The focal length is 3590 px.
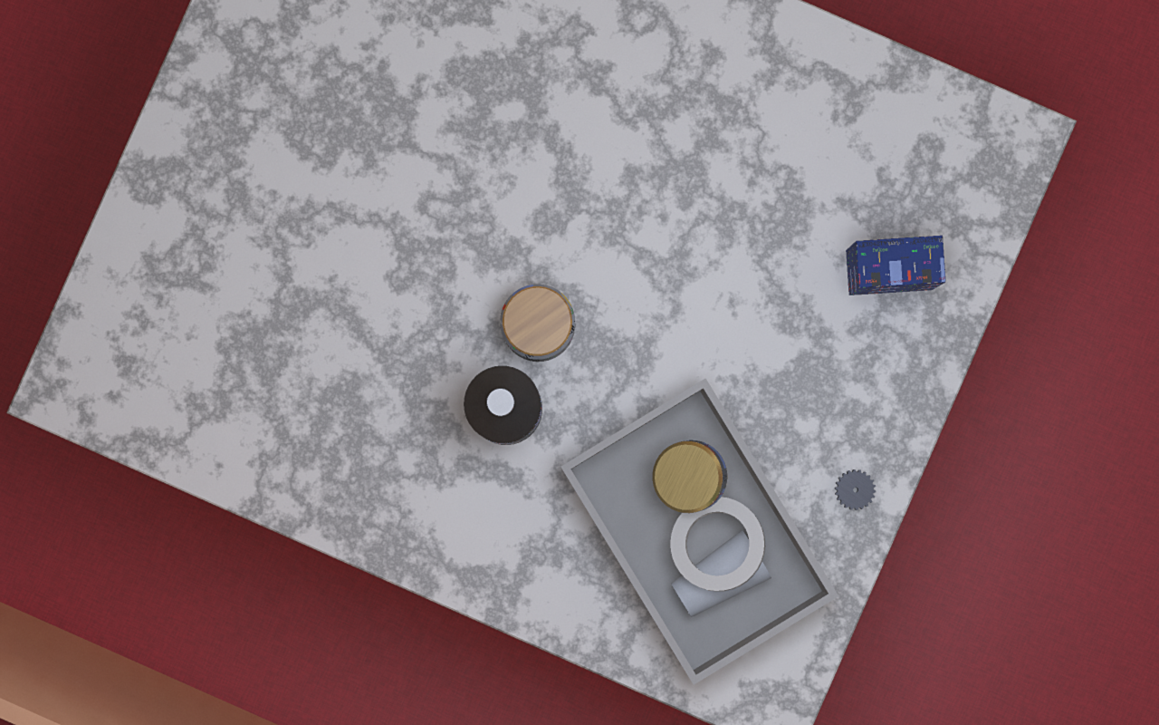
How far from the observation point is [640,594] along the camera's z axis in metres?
4.214

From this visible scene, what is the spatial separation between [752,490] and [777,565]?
9.4cm

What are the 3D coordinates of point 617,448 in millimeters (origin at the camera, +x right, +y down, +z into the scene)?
(47, 104, 4337)

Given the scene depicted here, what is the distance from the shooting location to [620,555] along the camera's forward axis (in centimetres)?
421.6

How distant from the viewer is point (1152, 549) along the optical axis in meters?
5.025

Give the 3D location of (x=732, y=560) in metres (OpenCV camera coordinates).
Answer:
(0.183, 0.236, 4.269)

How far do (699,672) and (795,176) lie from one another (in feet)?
2.030

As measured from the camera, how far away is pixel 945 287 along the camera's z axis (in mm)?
4347

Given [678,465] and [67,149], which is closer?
[678,465]

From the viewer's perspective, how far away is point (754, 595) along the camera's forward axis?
14.208 feet

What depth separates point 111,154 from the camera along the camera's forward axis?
198.67 inches

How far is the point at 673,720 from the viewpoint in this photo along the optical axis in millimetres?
5017

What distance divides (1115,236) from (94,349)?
4.988 ft

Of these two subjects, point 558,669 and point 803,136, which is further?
point 558,669

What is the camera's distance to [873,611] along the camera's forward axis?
502.2 centimetres

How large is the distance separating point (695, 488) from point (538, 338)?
10.11 inches

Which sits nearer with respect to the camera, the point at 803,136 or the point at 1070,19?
the point at 803,136
